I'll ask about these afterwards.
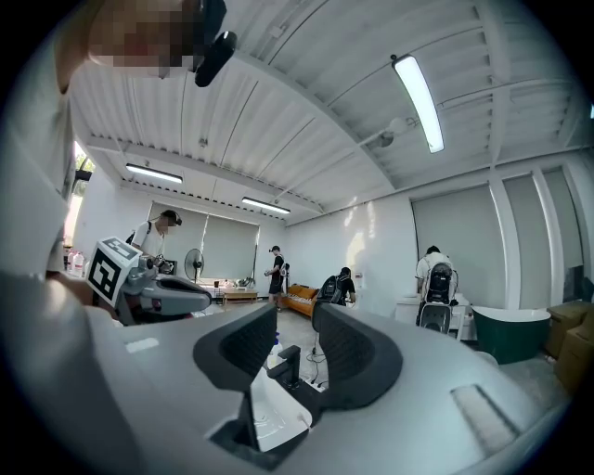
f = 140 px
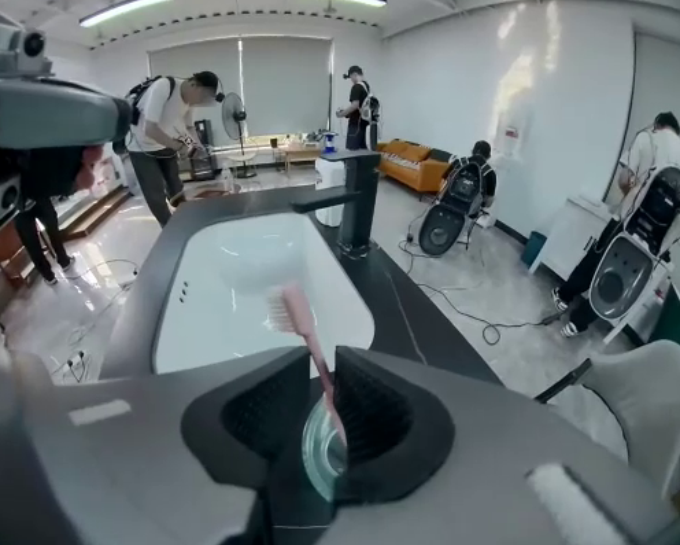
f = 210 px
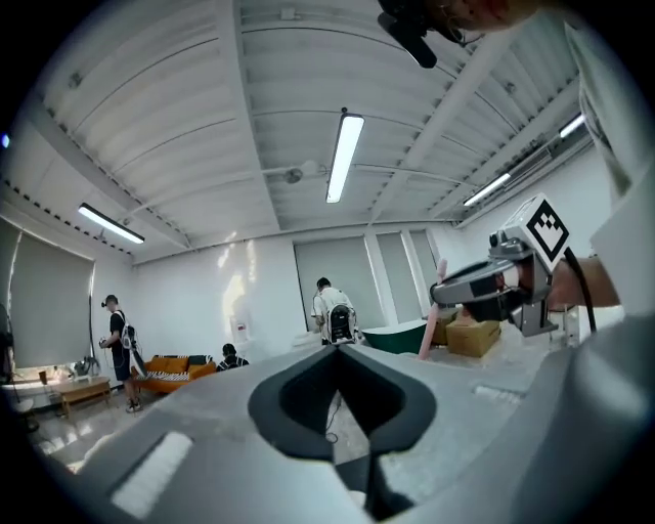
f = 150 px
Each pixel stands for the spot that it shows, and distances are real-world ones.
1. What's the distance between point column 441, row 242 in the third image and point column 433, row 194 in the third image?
Around 1.30 metres.
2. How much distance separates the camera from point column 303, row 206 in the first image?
Around 3.23 metres.
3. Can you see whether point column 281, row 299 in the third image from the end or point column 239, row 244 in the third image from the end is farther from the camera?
Point column 239, row 244 in the third image from the end.
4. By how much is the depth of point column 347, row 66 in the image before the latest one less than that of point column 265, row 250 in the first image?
1.86 metres.
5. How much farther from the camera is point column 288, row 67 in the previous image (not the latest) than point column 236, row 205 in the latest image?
0.51 metres.
